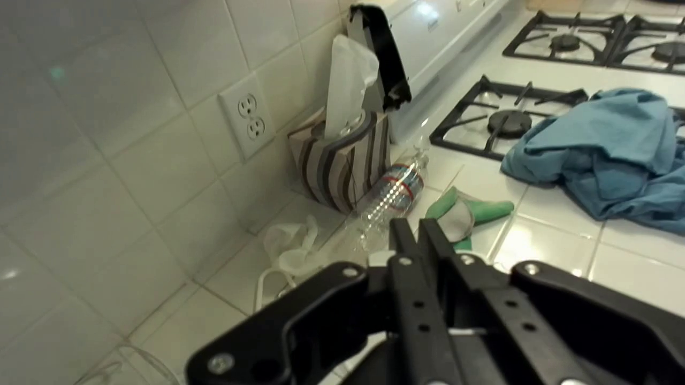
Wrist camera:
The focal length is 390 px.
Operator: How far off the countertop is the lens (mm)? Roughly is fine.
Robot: 450 mm.
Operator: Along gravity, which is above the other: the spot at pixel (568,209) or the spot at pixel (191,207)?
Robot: The spot at pixel (191,207).
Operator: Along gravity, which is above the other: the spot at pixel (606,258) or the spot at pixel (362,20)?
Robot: The spot at pixel (362,20).
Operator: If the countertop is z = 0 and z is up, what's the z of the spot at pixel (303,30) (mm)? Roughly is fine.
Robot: 240 mm.
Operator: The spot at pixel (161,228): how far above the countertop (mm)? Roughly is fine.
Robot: 108 mm.
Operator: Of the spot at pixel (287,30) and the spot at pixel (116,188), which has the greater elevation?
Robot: The spot at pixel (287,30).
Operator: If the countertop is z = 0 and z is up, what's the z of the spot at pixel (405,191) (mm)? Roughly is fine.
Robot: 52 mm.
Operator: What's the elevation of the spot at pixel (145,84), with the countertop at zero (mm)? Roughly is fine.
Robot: 280 mm.
